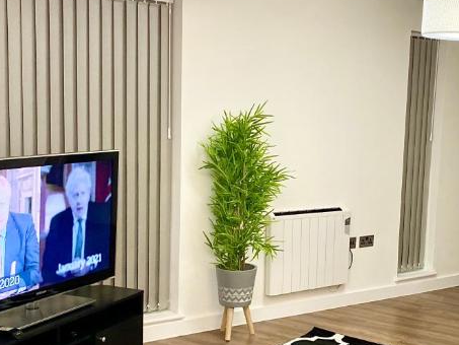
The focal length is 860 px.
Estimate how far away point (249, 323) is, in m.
5.785
